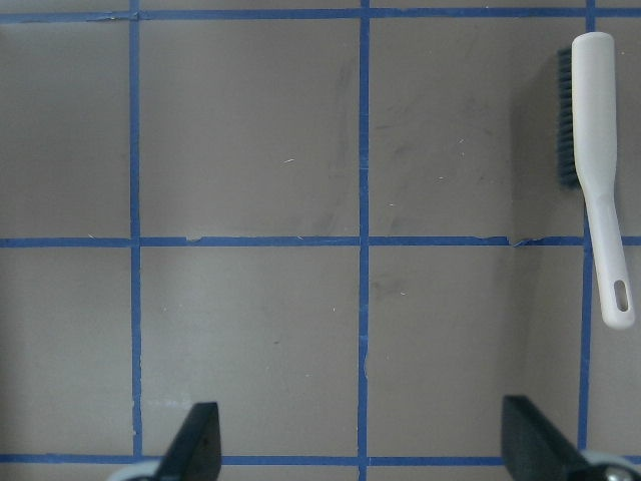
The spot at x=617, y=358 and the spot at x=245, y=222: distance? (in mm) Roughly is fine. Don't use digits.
four hundred twenty-four millimetres
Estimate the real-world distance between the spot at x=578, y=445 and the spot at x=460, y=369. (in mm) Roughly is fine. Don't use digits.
one hundred fifty-four millimetres
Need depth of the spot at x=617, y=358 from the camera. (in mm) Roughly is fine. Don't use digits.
four hundred ninety-eight millimetres
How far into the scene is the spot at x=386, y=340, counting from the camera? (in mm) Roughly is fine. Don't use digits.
five hundred millimetres
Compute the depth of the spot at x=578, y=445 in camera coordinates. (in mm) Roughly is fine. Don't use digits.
five hundred two millimetres
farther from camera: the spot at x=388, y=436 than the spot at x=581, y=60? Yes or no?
yes
